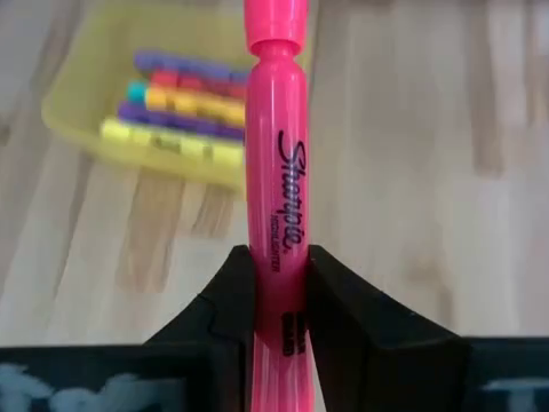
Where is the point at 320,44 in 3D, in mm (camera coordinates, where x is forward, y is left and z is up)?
(359, -44, 155)

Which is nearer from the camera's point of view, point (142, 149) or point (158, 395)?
point (158, 395)

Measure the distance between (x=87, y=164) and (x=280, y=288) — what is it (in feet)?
0.95

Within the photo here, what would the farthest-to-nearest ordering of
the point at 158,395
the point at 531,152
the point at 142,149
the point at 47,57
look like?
the point at 47,57 → the point at 531,152 → the point at 142,149 → the point at 158,395

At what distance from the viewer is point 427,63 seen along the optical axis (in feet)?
1.15

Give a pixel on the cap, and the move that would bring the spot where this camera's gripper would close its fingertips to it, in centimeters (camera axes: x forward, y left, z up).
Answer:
(275, 23), offset (-2.0, 0.3, 6.2)

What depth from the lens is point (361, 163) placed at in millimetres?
319

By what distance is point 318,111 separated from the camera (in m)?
0.34

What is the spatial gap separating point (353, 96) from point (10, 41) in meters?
0.35

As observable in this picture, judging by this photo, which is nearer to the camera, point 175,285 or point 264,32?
point 264,32

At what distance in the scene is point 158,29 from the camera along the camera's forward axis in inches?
12.66

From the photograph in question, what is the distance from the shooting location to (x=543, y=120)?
331 mm

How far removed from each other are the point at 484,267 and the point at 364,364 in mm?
271

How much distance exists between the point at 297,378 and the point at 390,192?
0.24 m

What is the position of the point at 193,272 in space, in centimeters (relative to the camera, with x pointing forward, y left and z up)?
(29.0, 6.4, -5.3)

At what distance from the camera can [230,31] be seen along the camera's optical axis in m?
0.34

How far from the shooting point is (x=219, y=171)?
29.1cm

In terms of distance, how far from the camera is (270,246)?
9.2 cm
